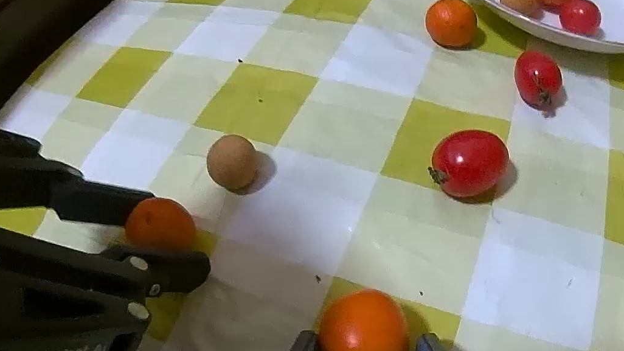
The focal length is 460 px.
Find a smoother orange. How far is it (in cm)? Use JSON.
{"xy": [363, 336], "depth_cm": 13.4}
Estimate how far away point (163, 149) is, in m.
0.232
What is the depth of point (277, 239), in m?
0.202
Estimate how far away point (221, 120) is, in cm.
24.0
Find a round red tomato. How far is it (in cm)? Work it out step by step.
Position in the image: (468, 160)
Opposite edges: (452, 134), (485, 191)
Size in the image = sqrt((485 - 452)^2 + (191 - 134)^2) = 66 px
Real size: about 2.9 cm
Depth = focal length * real size / size in the image = 460 * 2.9 / 66 = 20.2 cm
